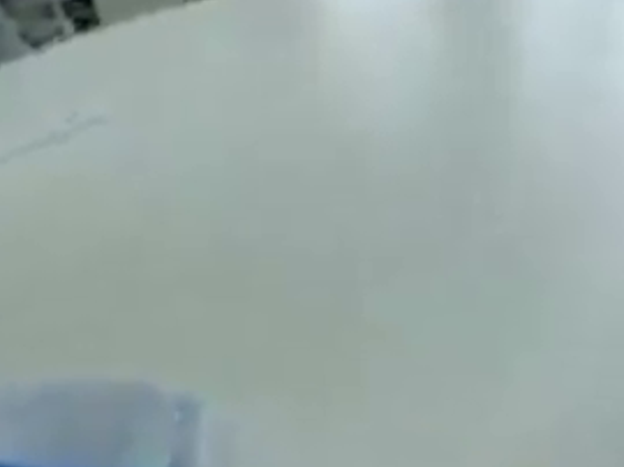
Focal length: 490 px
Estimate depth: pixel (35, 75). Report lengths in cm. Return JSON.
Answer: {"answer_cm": 66.4}
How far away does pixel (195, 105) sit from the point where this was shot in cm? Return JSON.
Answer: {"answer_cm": 42.4}
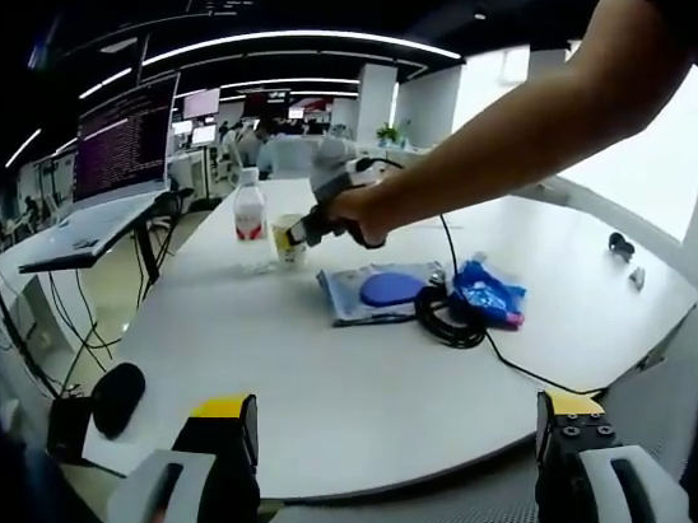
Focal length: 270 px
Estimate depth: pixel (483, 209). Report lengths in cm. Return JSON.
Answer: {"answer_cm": 94.6}
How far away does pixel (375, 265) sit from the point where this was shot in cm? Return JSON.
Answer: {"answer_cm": 46.7}
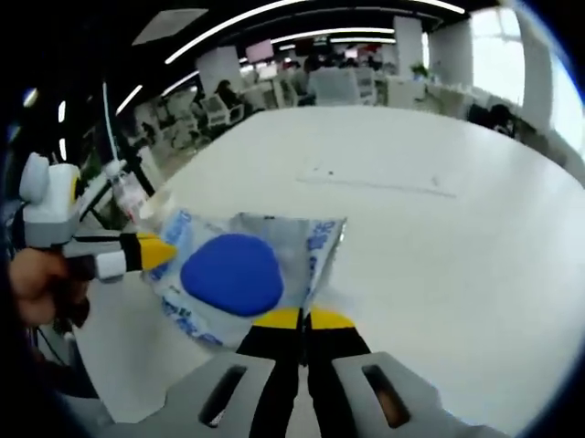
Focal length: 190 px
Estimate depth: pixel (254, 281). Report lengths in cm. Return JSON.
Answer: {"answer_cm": 14.4}
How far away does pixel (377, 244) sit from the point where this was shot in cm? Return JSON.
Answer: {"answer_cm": 22.6}
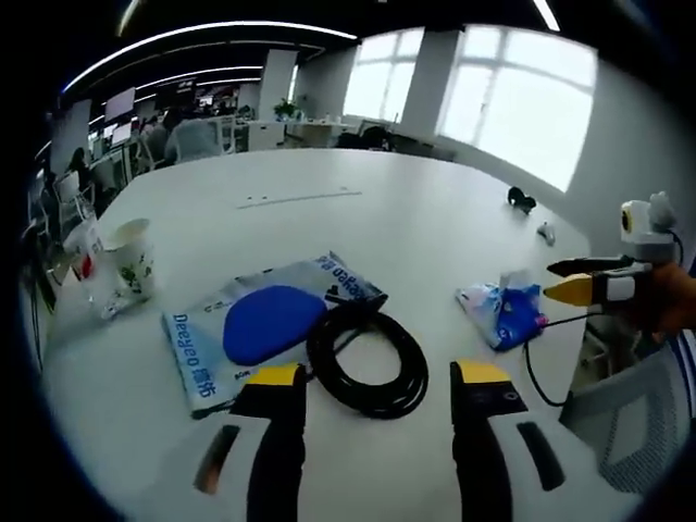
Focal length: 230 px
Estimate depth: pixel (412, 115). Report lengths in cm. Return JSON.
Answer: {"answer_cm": 265.1}
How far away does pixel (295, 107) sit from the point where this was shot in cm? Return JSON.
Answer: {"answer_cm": 266.3}
